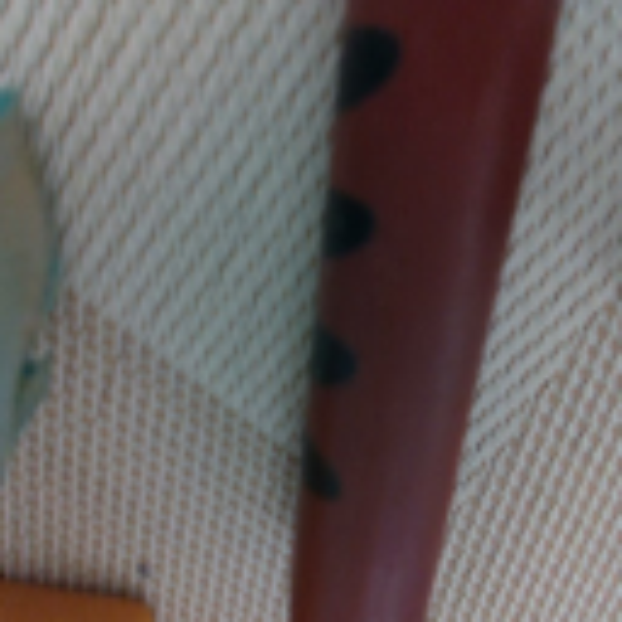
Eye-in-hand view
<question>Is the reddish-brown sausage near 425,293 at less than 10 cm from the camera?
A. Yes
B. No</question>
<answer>A</answer>
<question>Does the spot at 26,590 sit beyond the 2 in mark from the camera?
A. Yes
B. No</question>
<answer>A</answer>
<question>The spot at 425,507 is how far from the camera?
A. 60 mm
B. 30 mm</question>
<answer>A</answer>
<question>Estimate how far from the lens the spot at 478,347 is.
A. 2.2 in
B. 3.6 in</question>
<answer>A</answer>
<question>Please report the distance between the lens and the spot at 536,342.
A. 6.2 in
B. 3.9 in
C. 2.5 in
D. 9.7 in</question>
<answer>C</answer>
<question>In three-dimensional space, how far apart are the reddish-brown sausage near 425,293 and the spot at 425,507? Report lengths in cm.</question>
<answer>1.8 cm</answer>
